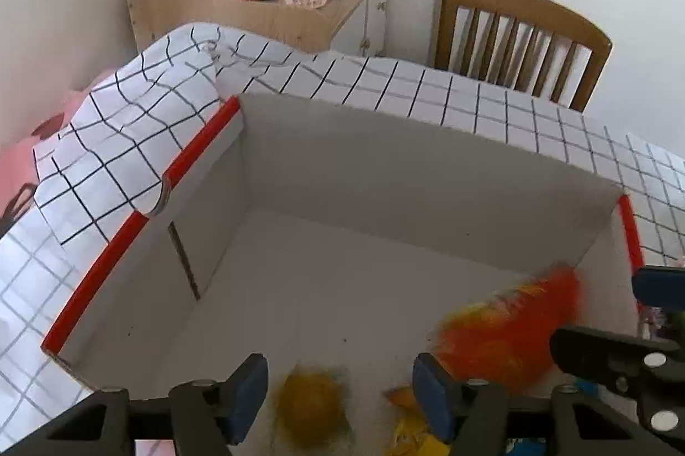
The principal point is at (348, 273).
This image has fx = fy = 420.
**Estimate the offset from the camera to the blurred yellow-brown snack in centimeters, expressed along x right, y down, z forward.**
(-1.6, 8.6, 23.3)

